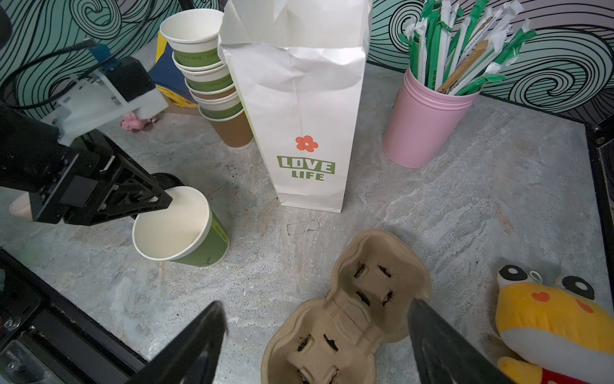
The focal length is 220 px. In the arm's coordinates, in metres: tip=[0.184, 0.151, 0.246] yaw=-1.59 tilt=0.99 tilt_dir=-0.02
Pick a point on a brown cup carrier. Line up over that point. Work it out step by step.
Brown cup carrier: pixel (320, 349)
Where the gripper would land: (314, 318)
Error right in the picture: about 0.008 m
Error up in the picture: about -0.031 m
Picture right, in the arm's axes = (cos(yaw), sin(yaw)) = (cos(-1.59), sin(-1.59)) = (-0.019, -1.000)
Picture up, in the arm's axes = (-sin(yaw), cos(yaw)) = (1.000, -0.019)
Move = error right * picture right + error up * picture up = 0.008 * (-0.019, -1.000) + (-0.031) * (1.000, -0.019) = (-0.031, -0.007) m
New position = tip + move = (0.184, 0.151) + (-0.031, -0.007) = (0.153, 0.144) m
Length of the move = sqrt((-0.031)^2 + (-0.007)^2) = 0.032 m
Lined up already (within 0.02 m)? 0.032 >= 0.02, so no
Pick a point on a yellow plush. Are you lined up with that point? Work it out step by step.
Yellow plush: pixel (555, 327)
Where the gripper would land: (314, 318)
Error right in the picture: about 0.263 m
Error up in the picture: about -0.012 m
Picture right, in the arm's axes = (cos(yaw), sin(yaw)) = (cos(-1.59), sin(-1.59)) = (-0.019, -1.000)
Picture up, in the arm's axes = (-sin(yaw), cos(yaw)) = (1.000, -0.019)
Move = error right * picture right + error up * picture up = 0.263 * (-0.019, -1.000) + (-0.012) * (1.000, -0.019) = (-0.017, -0.263) m
New position = tip + move = (0.184, 0.151) + (-0.017, -0.263) = (0.167, -0.112) m
Length of the move = sqrt((-0.017)^2 + (-0.263)^2) = 0.264 m
Lined up (within 0.02 m)? 0.264 >= 0.02, so no
